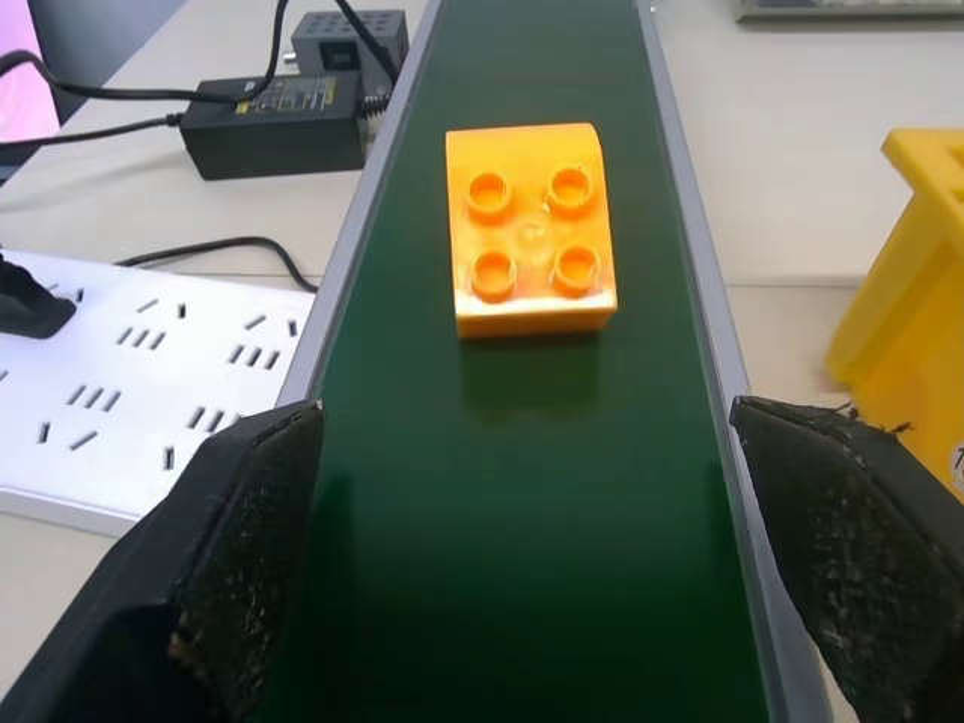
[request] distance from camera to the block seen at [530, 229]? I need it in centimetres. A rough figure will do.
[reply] Looks like 12 cm.
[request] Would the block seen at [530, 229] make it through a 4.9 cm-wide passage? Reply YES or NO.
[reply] YES.
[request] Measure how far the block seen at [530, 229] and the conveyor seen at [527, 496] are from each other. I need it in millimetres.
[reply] Just about 51 mm.
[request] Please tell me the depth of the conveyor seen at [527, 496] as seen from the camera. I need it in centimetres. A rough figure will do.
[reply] 10 cm or so.
